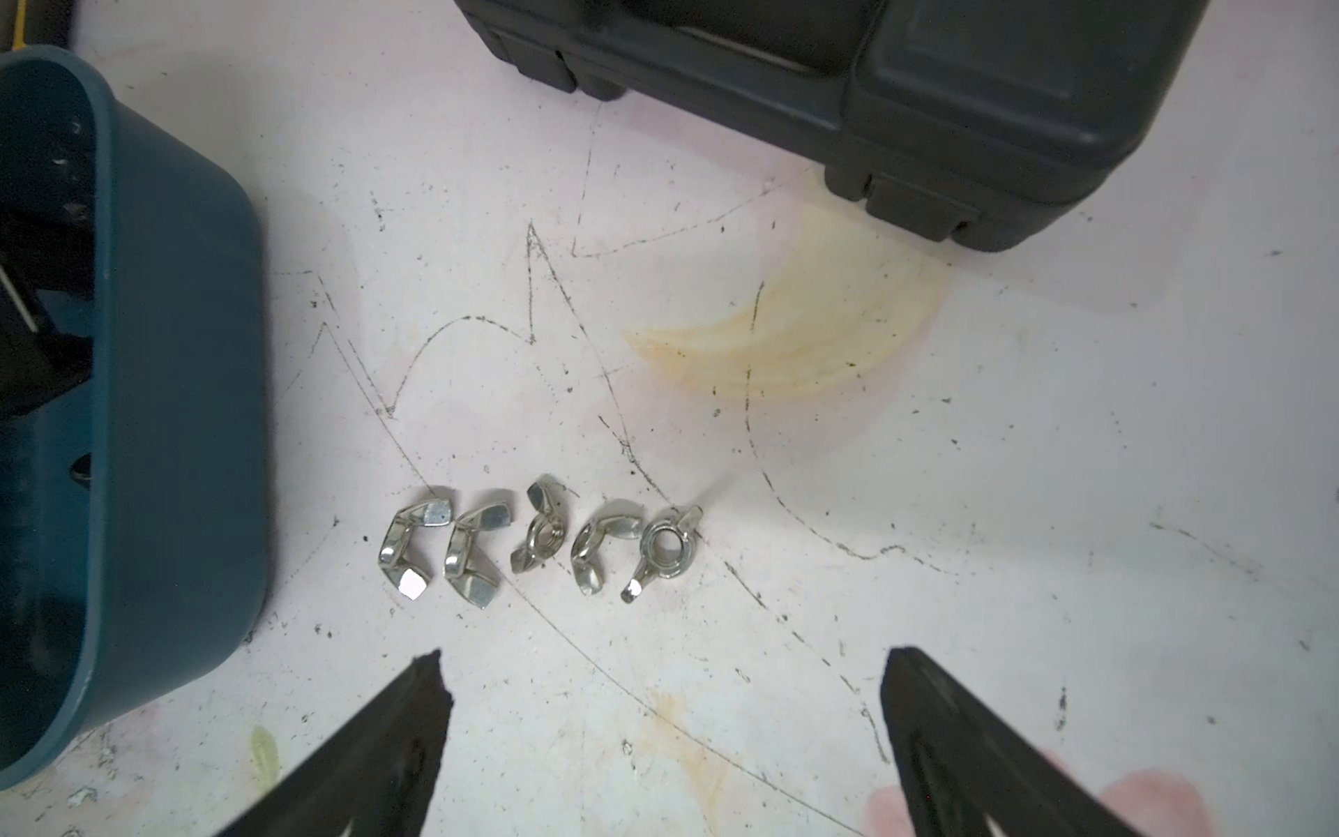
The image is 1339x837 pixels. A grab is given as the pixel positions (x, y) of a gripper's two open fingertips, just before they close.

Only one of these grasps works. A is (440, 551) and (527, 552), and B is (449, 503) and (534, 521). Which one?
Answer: A

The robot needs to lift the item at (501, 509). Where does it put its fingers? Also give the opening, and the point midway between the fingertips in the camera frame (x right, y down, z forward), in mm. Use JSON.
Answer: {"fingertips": [[440, 549], [526, 559]], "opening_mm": 38, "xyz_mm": [-72, 54, 188]}

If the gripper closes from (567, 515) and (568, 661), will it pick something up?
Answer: No

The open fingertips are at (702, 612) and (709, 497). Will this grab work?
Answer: No

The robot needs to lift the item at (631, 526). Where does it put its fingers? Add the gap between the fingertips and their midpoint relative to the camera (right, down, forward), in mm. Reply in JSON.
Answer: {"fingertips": [[633, 484], [648, 623]], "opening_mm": 48, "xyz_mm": [-8, 50, 177]}

